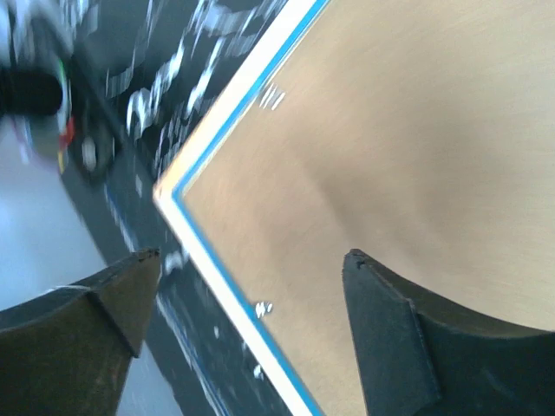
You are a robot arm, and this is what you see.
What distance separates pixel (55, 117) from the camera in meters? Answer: 0.366
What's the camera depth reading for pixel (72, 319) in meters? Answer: 0.080
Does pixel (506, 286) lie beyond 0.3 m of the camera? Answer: Nope.
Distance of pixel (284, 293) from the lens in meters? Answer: 0.257
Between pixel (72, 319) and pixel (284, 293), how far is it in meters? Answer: 0.186
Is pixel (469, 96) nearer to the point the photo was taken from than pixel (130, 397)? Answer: Yep.
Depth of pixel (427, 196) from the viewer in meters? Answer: 0.198
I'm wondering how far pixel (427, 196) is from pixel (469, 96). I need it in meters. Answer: 0.052
